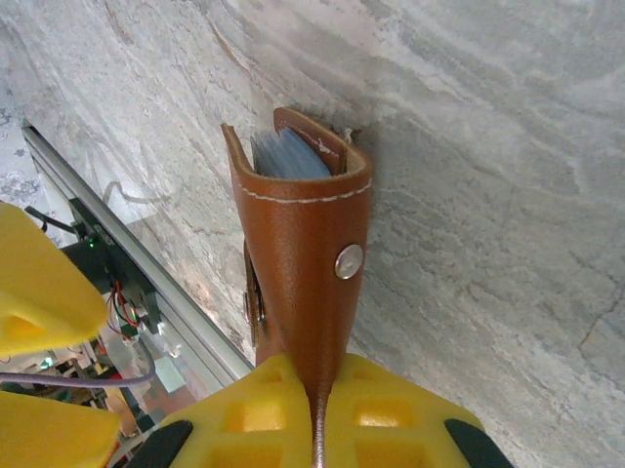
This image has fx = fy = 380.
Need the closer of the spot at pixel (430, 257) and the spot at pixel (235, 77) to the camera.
the spot at pixel (430, 257)
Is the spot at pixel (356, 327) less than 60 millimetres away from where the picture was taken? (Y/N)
N
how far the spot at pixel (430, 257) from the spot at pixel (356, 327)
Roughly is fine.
49 millimetres
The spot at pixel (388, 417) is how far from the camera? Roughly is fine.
72 millimetres
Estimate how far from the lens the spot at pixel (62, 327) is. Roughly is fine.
80 millimetres
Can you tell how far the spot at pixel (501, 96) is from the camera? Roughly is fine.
77 millimetres
